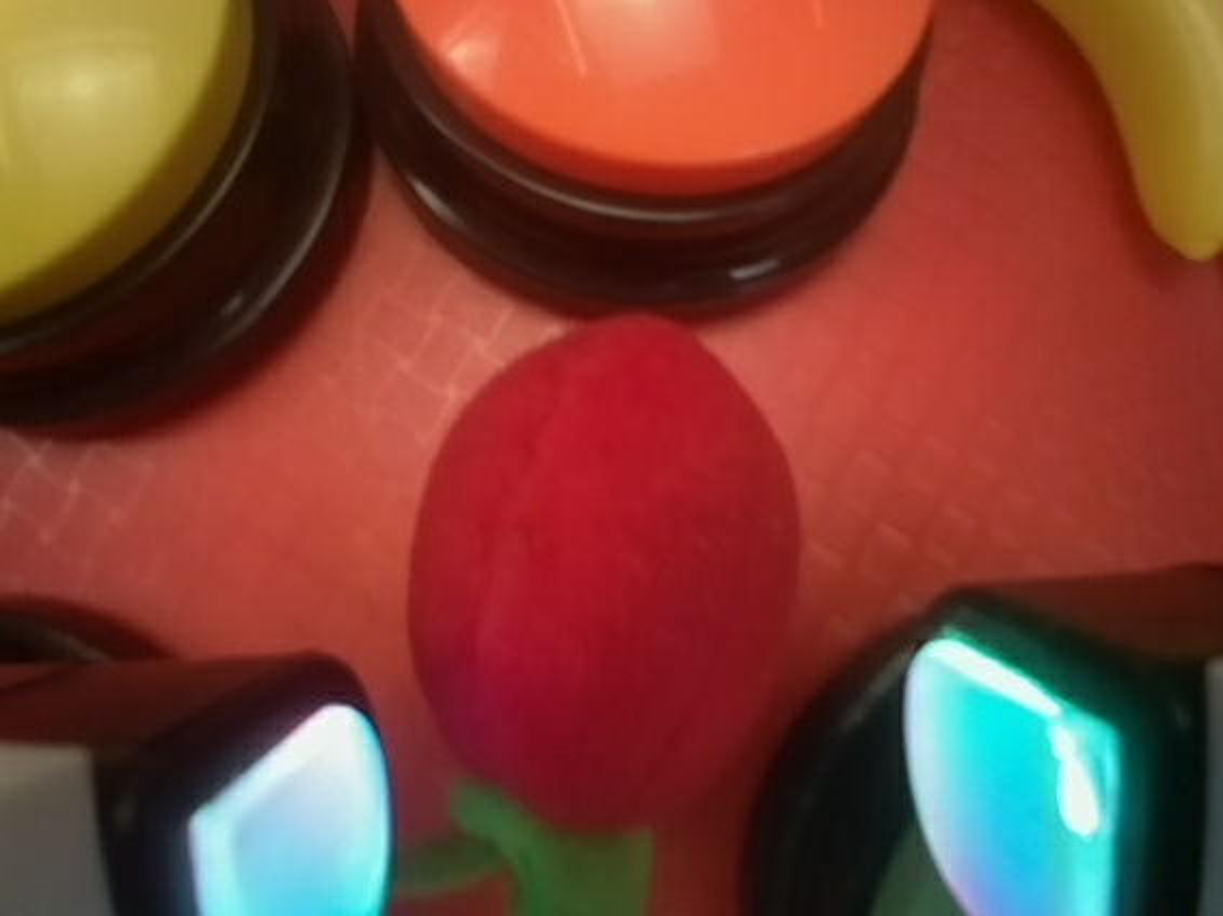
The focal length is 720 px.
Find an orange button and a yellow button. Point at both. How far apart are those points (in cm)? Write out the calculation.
Orange button: at (640, 52), depth ≈ 8.2 cm
Yellow button: at (126, 22), depth ≈ 7.5 cm
Gap in the image plane ≈ 5.9 cm
Depth gap = 8.2 − 7.5 = 0.7 cm
Straight-line distance = √(gap in the image plane² + depth gap²) = √(5.9² + 0.7²) = 5.9 cm
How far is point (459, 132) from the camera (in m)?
0.086
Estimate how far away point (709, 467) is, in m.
0.072
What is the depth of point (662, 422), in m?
0.071
